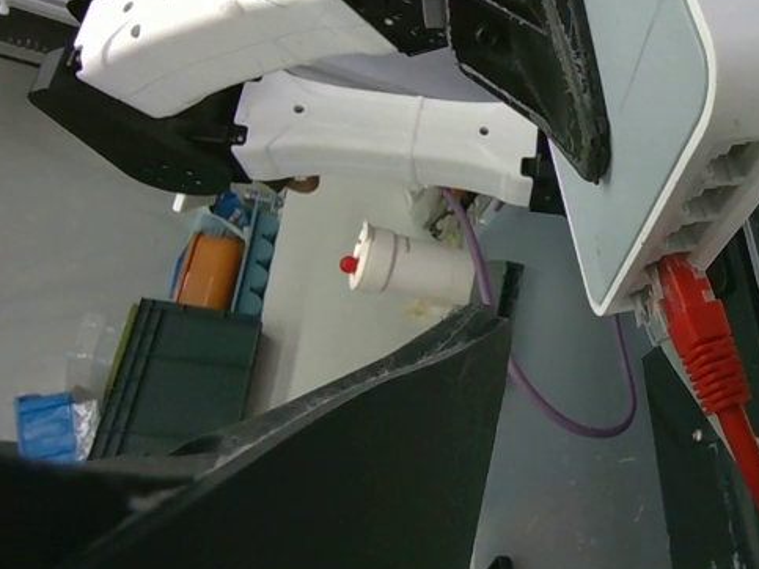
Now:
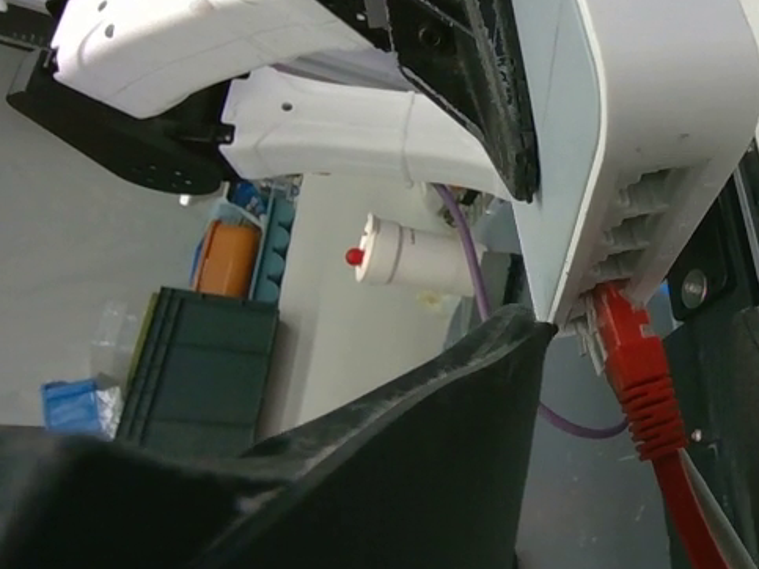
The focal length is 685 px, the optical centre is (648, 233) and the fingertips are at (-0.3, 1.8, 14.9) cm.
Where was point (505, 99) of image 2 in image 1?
[580, 89]
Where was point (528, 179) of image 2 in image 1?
[600, 162]
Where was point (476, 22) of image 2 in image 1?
[554, 19]
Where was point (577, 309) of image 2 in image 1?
[639, 281]
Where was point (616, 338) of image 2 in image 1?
[682, 302]
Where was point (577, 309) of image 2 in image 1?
[639, 281]
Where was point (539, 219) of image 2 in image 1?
[604, 199]
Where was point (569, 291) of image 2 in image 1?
[638, 262]
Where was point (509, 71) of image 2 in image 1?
[584, 63]
